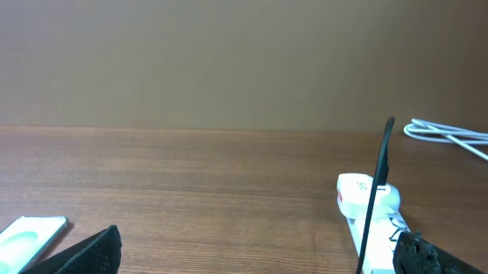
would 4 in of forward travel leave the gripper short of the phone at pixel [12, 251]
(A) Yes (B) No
(A)
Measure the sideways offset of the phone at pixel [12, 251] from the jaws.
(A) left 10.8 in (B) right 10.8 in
(A)
